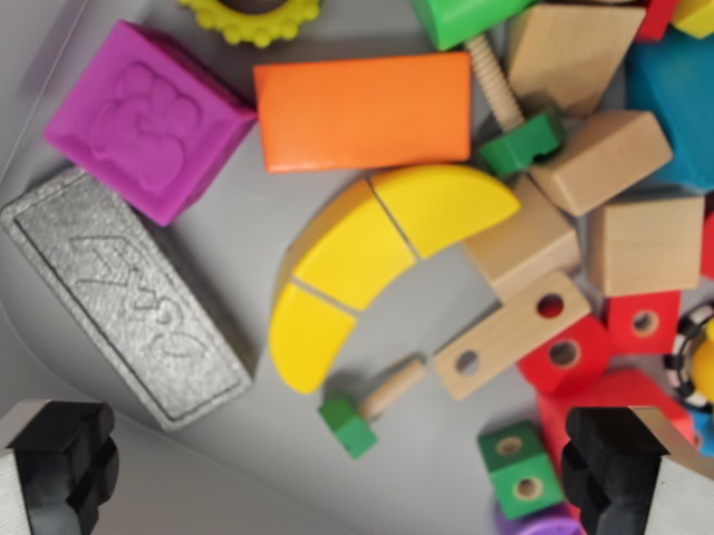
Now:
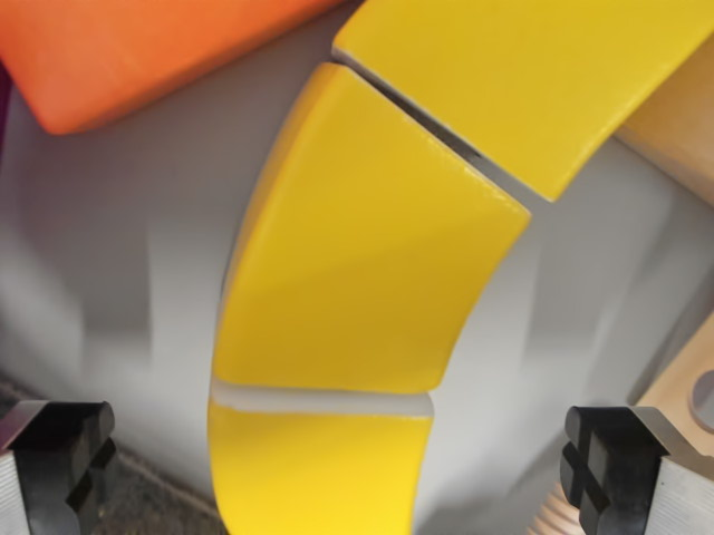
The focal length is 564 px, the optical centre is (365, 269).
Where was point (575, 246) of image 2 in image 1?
[432, 283]
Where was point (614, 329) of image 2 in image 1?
[437, 322]
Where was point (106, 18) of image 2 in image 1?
[304, 147]
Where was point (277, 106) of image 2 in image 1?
[341, 187]
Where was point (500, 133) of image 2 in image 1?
[414, 232]
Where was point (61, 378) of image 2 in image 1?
[207, 257]
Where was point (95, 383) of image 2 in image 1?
[219, 265]
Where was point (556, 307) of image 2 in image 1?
[417, 304]
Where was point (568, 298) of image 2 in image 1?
[423, 302]
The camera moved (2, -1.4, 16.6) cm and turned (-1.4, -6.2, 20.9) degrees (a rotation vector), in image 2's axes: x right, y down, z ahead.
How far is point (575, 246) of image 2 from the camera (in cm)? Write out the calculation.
In image 1: (432, 283)
Lens distortion: small
Corrected for the turn = (432, 283) rotated by (1.4, 6.2, -20.9) degrees = (492, 233)
Parallax in x = 492 - 575 = -83 px
Pixels from centre = 492 - 365 = 127 px
Depth = (focal length · move right - pixels from centre · move ahead) / parallax = (564 · 2 - 127 · 16.6) / (-83) = (1128 - 2108.2) / (-83) = -980.2 / (-83) = 11.8 cm
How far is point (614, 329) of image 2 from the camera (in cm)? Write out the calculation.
In image 1: (437, 322)
Lens distortion: small
Corrected for the turn = (437, 322) rotated by (1.4, 6.2, -20.9) degrees = (511, 269)
Parallax in x = 511 - 614 = -103 px
Pixels from centre = 511 - 365 = 146 px
Depth = (focal length · move right - pixels from centre · move ahead) / parallax = (564 · 2 - 146 · 16.6) / (-103) = (1128 - 2423.6) / (-103) = -1295.6 / (-103) = 12.6 cm
